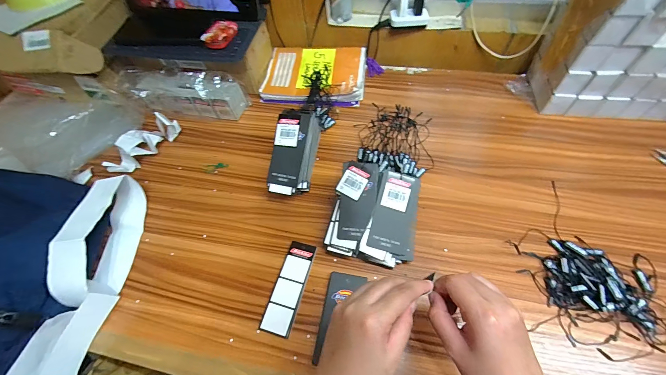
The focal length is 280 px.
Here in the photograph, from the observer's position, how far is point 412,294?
245 mm

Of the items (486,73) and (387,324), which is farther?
(486,73)

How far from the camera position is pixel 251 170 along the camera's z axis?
0.494m

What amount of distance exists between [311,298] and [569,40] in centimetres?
55.4

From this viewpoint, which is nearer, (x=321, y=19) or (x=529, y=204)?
(x=529, y=204)

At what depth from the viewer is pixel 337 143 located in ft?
1.669

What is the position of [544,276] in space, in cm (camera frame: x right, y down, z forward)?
(27.4, 11.5, 36.9)

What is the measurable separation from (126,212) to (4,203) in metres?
0.155

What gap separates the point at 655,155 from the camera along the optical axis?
1.485 feet

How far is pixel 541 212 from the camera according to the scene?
1.370 feet

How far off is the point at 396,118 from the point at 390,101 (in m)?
0.048

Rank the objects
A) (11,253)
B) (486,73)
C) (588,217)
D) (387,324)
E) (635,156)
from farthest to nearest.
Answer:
(486,73) > (635,156) > (588,217) > (11,253) > (387,324)

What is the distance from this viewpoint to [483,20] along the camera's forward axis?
566mm

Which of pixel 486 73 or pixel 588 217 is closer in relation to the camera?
pixel 588 217

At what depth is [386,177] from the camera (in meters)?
0.397

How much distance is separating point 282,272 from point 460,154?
34.7cm

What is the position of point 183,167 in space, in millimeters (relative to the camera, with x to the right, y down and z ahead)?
(-265, -36, 506)

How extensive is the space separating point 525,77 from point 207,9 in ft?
2.063

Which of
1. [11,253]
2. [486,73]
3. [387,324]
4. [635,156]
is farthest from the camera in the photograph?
[486,73]

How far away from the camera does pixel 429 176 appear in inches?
18.20

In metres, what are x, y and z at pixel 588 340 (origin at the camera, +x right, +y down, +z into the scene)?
(0.297, 0.178, 0.331)

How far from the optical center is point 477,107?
21.14 inches

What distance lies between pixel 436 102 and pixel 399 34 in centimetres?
16.1
